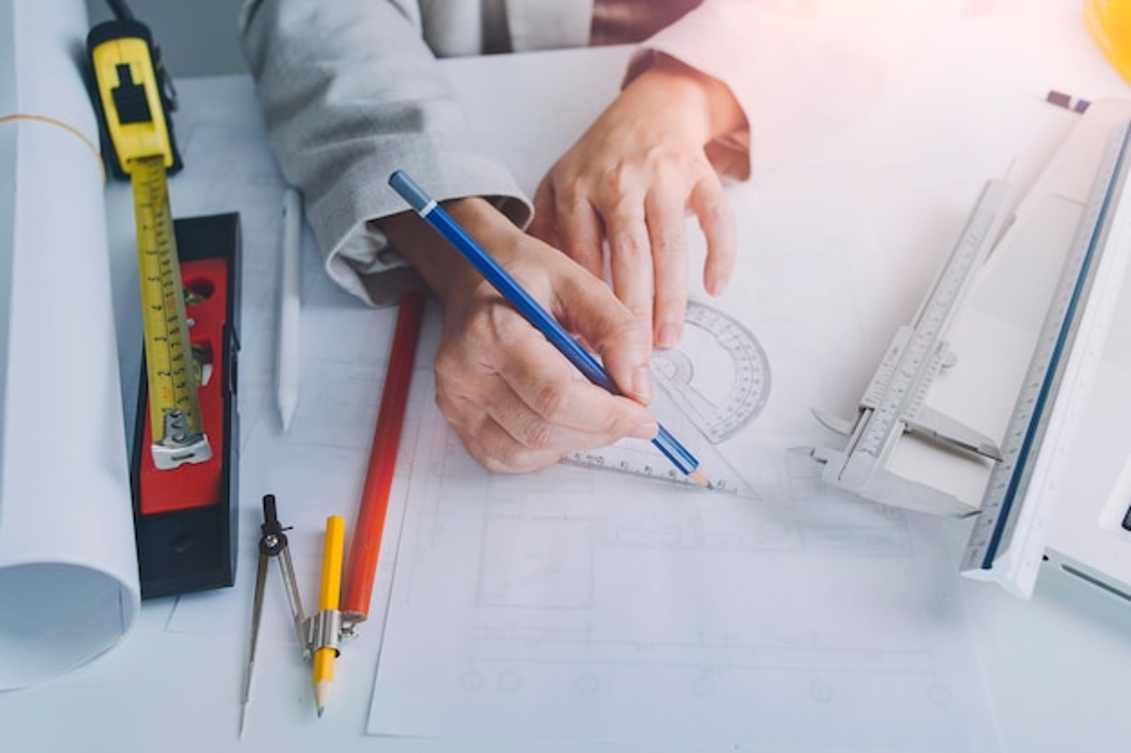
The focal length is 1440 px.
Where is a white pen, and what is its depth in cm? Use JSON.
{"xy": [289, 309], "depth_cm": 68.4}
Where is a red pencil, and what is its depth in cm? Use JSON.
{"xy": [382, 461], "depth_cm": 62.6}
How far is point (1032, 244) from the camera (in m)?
0.671
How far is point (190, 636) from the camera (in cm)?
58.4
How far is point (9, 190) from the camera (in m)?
0.622
